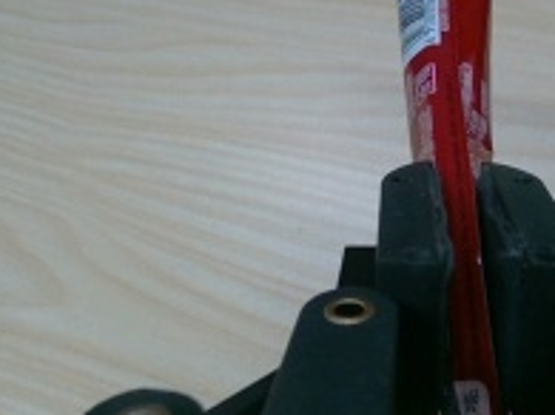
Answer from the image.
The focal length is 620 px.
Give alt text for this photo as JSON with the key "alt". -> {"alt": "A black gripper holding a red packet above a light wood-grain surface"}
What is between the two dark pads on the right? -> A red packet
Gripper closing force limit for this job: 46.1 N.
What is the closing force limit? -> The closing force limit is 46.1 N.
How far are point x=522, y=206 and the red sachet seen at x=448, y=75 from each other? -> ~3.4 centimetres
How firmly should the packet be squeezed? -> Gently, to avoid bursting it
